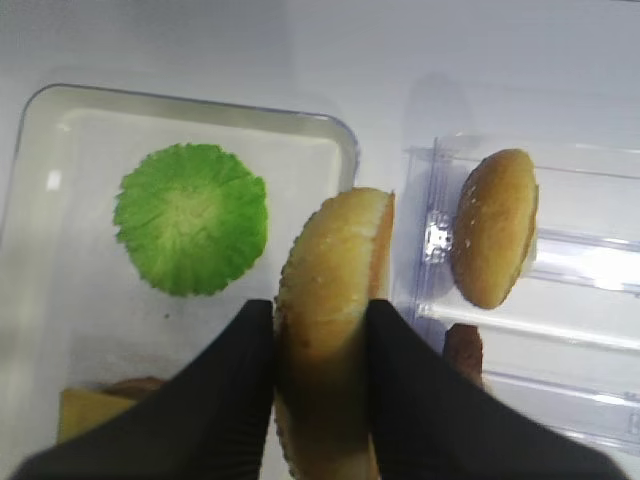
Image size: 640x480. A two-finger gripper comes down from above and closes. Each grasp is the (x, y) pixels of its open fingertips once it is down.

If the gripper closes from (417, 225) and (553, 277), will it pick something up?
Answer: Yes

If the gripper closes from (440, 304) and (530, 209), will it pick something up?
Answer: No

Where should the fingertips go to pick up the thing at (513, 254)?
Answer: [[438, 216], [543, 240]]

